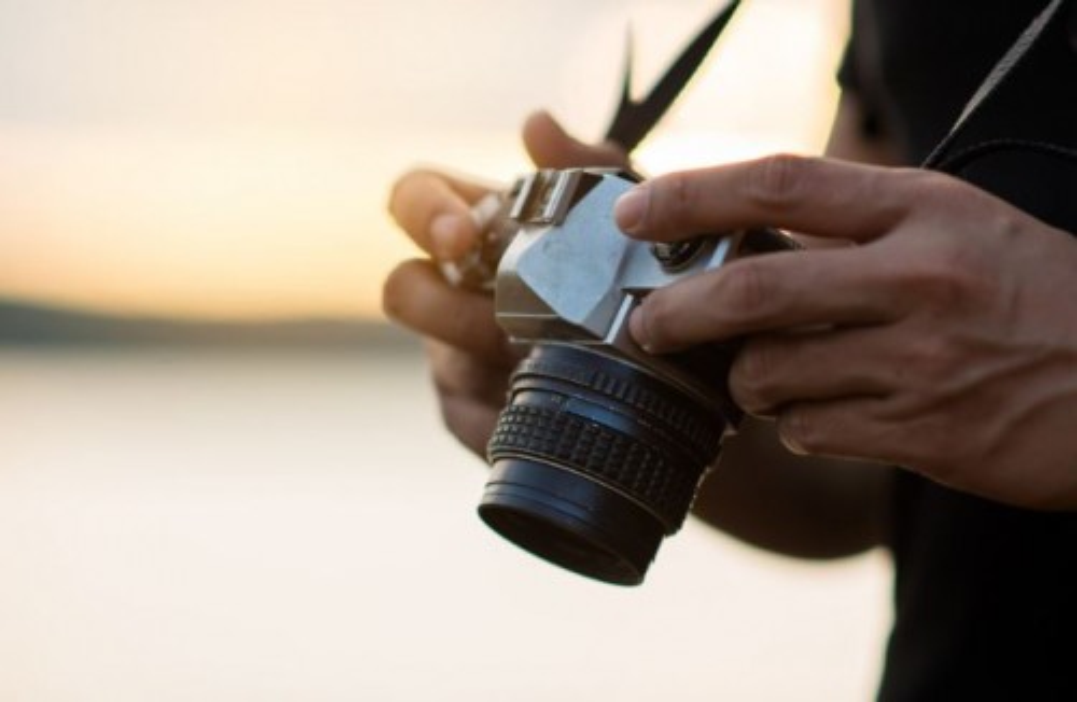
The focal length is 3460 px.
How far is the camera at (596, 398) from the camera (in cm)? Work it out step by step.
Endpoints: (635, 177), (525, 551)
Physical size ~ 12.4 cm
Size in pixels = sqrt((635 - 525)**2 + (551 - 177)**2) = 390 px
Depth = focal length * physical size / size in pixels = 3460 * 12.4 / 390 = 110.0 cm
